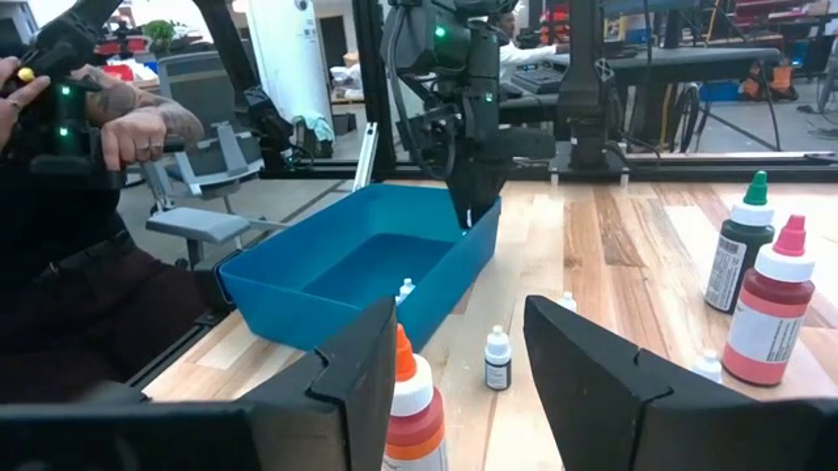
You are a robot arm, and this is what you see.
- During a left-to-right gripper sweep in the camera's view, is the red bottle @ x=778, y=288 reached after or before the gripper's present spot?
- after
- Which way, right or left in the camera's view, would the red bottle @ x=778, y=288 move if kicked on the side turned toward the white cap @ x=499, y=348?
- right
- After mirroring the image top-to-bottom, which would appear higher, the red bottle @ x=778, y=288 or the green cap @ x=757, y=189?
- the red bottle
- If the green cap @ x=757, y=189 drifted to the left in the image, would it gain clearance from the white cap @ x=499, y=348?
- no
